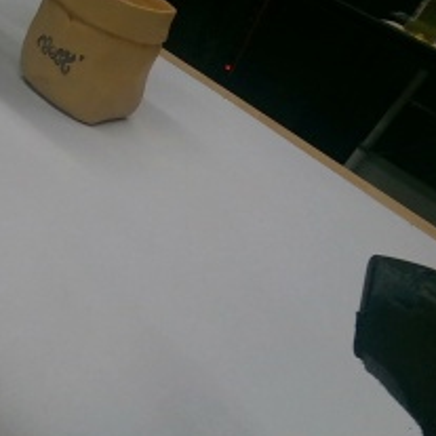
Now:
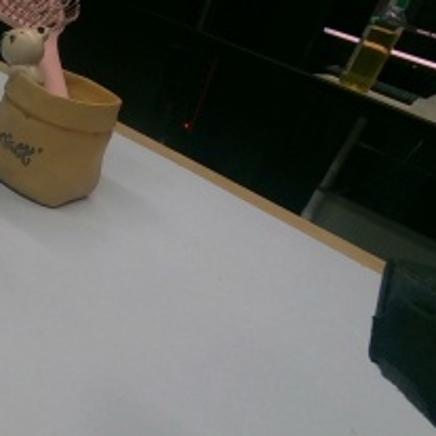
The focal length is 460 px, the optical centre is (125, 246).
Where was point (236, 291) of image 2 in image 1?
[277, 234]
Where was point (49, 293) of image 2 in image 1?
[80, 212]
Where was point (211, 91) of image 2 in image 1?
[260, 31]
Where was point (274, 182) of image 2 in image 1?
[314, 136]
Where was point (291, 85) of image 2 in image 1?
[350, 28]
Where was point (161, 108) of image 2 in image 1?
[203, 45]
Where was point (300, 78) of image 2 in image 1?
[361, 22]
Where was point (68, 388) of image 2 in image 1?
[95, 310]
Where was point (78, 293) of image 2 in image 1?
[111, 215]
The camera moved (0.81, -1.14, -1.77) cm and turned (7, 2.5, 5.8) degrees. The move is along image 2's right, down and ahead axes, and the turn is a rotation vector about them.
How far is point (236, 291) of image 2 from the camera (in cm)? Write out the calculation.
In image 1: (277, 234)
Lens distortion: small
Without the rotation = (277, 234) rotated by (-7, -2.5, -5.8) degrees = (256, 276)
Disparity in x = 256 − 236 = 20 px
Pixels from centre = 256 − 125 = 131 px
Depth = (focal length × move right − pixels from centre × move ahead) / disparity = (460 × 0.81 − 131 × (-1.77)) / 20 = (372.6 − (-231.87)) / 20 = 604.47 / 20 = 30.2 cm
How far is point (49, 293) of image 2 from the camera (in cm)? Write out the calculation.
In image 1: (80, 212)
Lens distortion: small
Without the rotation = (80, 212) rotated by (-7, -2.5, -5.8) degrees = (59, 274)
Disparity in y = 274 − 293 = -19 px
Pixels from centre = 274 − 246 = 28 px
Depth = (focal length × move down − pixels from centre × move ahead) / disparity = (460 × (-1.14) − 28 × (-1.77)) / (-19) = (-524.4 − (-49.56)) / (-19) = -474.84 / (-19) = 25.0 cm
